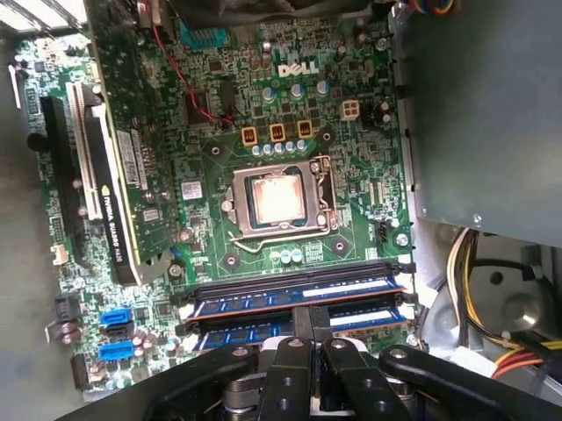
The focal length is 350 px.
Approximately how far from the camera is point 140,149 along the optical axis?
0.183 meters

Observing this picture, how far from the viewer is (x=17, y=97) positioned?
22.4 centimetres

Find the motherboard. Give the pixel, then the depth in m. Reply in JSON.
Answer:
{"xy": [201, 175], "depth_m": 0.233}

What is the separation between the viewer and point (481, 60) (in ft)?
0.499

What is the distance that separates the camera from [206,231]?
236mm

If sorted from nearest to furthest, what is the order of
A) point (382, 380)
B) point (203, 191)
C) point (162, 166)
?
1. point (382, 380)
2. point (162, 166)
3. point (203, 191)

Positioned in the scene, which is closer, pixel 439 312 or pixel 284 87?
pixel 284 87

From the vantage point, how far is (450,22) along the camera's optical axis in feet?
0.563

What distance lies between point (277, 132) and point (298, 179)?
0.034 m

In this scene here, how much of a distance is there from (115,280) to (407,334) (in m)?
0.207

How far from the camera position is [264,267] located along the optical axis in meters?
0.239

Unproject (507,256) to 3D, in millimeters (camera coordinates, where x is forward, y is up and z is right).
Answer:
(252, -31, 166)

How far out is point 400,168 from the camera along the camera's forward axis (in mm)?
235

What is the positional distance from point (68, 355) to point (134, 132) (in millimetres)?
166

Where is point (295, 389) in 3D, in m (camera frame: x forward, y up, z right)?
(0.087, -0.044, 0.003)

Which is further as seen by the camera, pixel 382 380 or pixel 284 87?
pixel 284 87

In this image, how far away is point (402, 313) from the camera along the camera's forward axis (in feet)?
0.733

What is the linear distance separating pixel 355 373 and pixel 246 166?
0.160 metres
